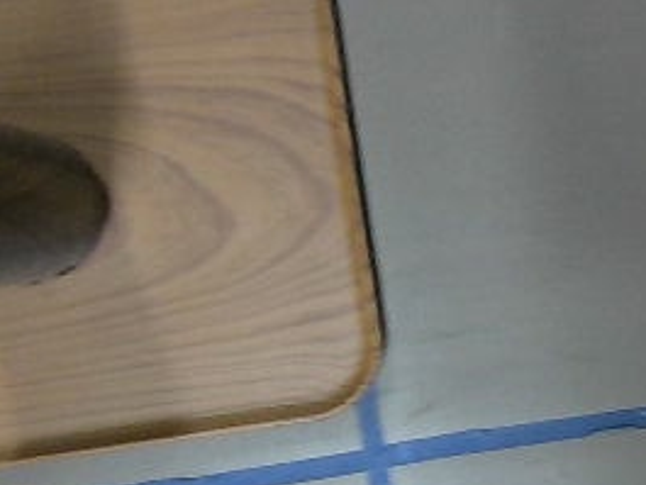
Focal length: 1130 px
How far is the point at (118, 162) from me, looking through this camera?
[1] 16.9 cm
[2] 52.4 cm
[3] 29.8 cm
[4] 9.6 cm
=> [2]
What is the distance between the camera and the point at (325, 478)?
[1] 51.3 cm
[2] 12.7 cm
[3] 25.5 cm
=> [1]
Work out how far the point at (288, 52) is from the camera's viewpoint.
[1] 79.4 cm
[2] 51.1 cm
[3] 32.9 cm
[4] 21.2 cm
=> [2]
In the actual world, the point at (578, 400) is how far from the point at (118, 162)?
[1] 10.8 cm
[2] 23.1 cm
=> [2]
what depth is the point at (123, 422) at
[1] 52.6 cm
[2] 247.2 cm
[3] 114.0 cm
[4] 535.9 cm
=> [1]
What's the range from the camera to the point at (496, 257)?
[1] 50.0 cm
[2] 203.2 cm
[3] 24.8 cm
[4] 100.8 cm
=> [1]
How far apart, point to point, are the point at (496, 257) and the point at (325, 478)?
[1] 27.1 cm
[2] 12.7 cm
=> [2]
